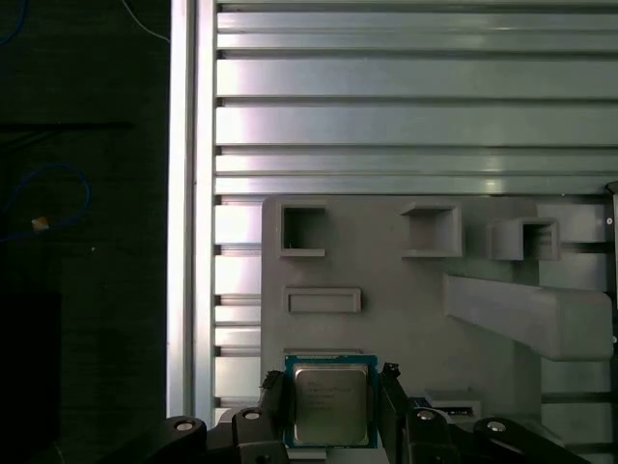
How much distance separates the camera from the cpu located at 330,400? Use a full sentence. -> In this image, the depth of the cpu located at 330,400 is roughly 14.5 cm.
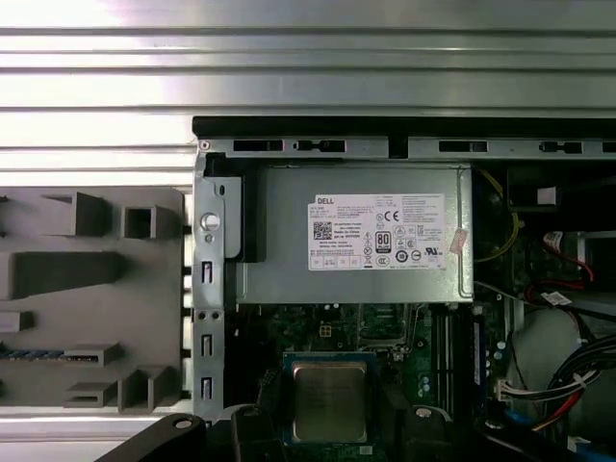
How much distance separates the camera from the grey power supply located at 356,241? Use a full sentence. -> In this image, the depth of the grey power supply located at 356,241 is roughly 21.4 cm.
